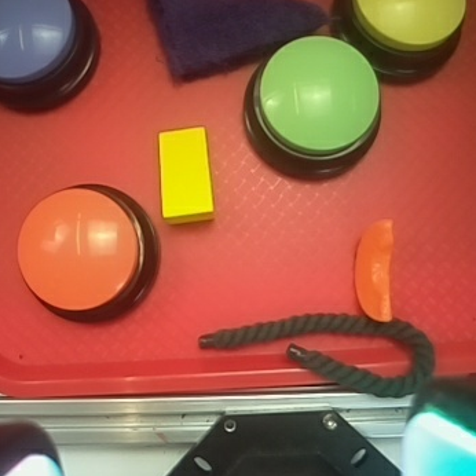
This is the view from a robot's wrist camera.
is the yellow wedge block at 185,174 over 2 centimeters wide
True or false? True.
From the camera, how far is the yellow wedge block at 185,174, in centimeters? The camera is 27.4 centimeters from the yellow wedge block at 185,174.
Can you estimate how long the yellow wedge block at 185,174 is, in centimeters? Roughly 5.9 centimeters at its longest.
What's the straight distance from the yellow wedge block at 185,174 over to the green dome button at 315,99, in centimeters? Close to 8.7 centimeters.
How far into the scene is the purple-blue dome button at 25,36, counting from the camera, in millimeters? 261 millimeters, roughly.
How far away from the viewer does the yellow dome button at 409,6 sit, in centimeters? Roughly 25.7 centimeters from the viewpoint.
